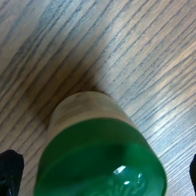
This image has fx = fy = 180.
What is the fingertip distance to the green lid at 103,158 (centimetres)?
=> 2.0
